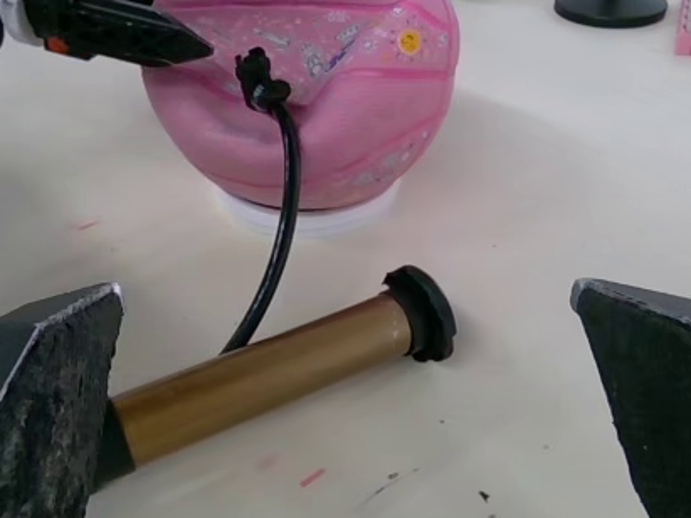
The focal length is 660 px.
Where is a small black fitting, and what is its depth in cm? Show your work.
Location: (426, 306)
Endpoints: (408, 267), (439, 361)
Size in the image = √((439 − 408)² + (361 − 267)²) = 99 px
True size ≈ 4.4 cm
Distance = focal length × true size / size in the image = 660 × 4.4 / 99 = 29.3 cm
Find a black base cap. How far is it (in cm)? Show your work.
Location: (590, 5)
Endpoints: (555, 6), (666, 6)
Size in the image = 666 − 555 = 111 px
True size ≈ 9.8 cm
Distance = focal length × true size / size in the image = 660 × 9.8 / 111 = 58.3 cm
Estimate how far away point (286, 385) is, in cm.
26.7
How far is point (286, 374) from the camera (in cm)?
26.7
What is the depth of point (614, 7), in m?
0.60
